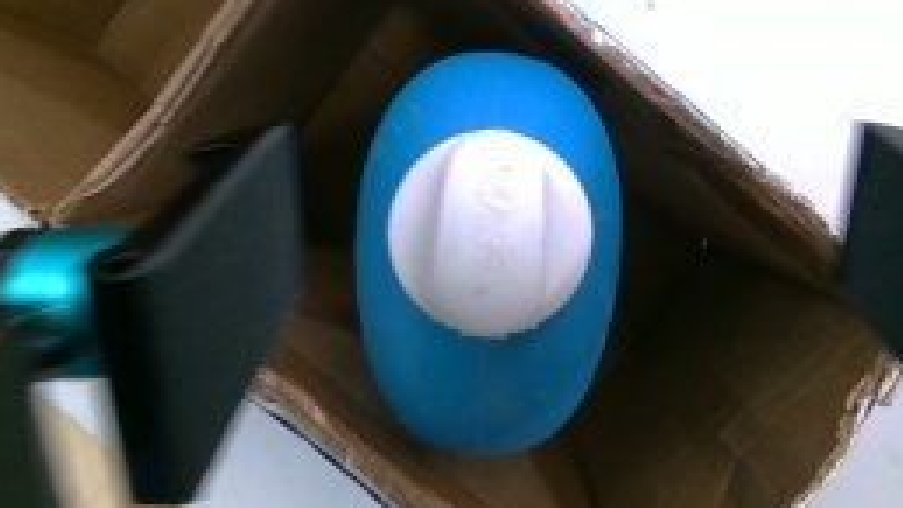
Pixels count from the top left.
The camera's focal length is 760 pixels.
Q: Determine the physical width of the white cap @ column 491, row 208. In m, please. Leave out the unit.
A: 0.031
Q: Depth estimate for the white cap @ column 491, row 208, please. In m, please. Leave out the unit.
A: 0.113
